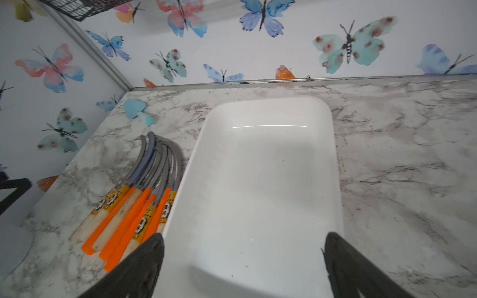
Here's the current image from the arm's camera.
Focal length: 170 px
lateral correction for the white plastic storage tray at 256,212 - right
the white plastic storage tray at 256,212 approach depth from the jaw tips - 0.161 metres
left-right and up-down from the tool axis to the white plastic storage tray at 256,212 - right: 0.029 metres / down: 0.146 metres
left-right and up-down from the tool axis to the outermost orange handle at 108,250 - left: 0.262 metres / down: 0.231 metres
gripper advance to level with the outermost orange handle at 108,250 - 0.147 metres
